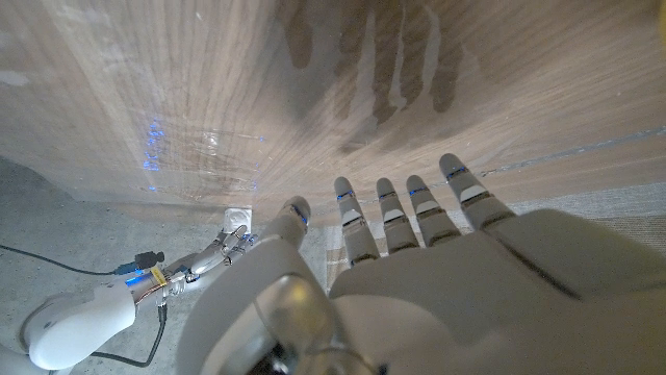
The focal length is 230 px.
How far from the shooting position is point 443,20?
0.295 feet

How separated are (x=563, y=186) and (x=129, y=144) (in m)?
0.548

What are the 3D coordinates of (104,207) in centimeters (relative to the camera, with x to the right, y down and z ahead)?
(-73.5, 4.3, 76.1)

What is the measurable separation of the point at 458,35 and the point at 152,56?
135 millimetres

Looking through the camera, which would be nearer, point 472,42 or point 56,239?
point 472,42

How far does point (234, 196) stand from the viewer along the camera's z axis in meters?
0.409

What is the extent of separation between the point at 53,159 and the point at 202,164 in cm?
14.0

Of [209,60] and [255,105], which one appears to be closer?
[209,60]

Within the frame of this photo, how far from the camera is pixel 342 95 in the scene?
0.439 feet

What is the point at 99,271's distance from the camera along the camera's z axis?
0.731 meters

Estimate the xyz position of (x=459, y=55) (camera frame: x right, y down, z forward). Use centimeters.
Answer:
(6.1, -5.8, 10.7)

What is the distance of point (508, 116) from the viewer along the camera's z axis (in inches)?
6.19

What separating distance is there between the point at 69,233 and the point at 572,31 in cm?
110.3

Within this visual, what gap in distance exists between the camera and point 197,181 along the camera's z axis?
31.1 centimetres

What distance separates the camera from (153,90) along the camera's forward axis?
0.422ft

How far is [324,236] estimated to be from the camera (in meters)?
1.140

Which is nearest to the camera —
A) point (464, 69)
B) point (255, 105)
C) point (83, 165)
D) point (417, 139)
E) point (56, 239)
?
point (464, 69)

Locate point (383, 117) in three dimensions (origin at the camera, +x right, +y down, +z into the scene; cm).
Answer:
(3.8, -4.8, 15.7)

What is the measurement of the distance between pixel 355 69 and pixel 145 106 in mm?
131

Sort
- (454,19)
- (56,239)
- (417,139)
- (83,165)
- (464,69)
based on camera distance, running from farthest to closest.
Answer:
(56,239), (83,165), (417,139), (464,69), (454,19)

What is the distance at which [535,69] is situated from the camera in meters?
0.116

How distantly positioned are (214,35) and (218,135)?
0.097 m

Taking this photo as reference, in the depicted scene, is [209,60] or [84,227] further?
[84,227]
